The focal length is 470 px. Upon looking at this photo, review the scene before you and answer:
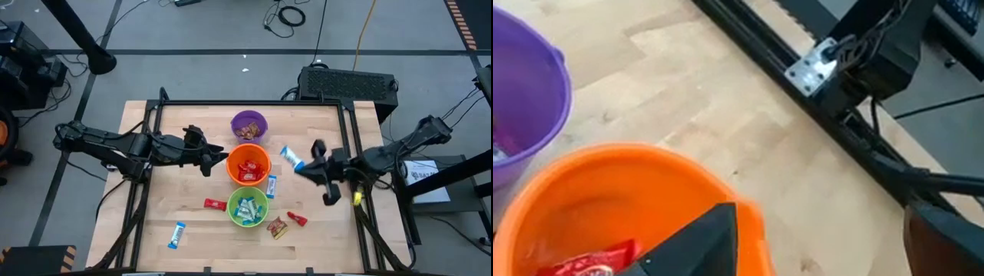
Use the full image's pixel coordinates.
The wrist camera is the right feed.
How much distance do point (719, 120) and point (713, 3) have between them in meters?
0.218

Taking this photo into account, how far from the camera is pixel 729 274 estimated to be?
0.095 metres

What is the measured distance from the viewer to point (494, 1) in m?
0.515

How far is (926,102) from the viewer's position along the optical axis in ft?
9.367

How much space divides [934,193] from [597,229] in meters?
0.532

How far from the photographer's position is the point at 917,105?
9.029 feet

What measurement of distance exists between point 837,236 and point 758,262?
0.272 meters

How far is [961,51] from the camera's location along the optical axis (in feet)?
3.736

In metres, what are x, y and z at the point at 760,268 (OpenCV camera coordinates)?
(0.015, 0.090, 0.318)

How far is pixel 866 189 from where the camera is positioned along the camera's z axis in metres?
0.652

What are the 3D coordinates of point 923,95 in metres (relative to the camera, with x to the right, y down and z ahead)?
(1.184, -0.274, 2.883)

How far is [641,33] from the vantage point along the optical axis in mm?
604

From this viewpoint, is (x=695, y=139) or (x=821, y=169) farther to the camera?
(x=821, y=169)

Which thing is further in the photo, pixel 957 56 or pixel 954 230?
pixel 957 56

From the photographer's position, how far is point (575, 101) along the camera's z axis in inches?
19.38

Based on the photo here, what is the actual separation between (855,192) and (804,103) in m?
0.151

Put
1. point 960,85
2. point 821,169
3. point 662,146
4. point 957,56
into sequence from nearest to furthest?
point 662,146 → point 821,169 → point 957,56 → point 960,85

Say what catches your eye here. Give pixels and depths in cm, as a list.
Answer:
- orange bucket (616,245): 37.7 cm
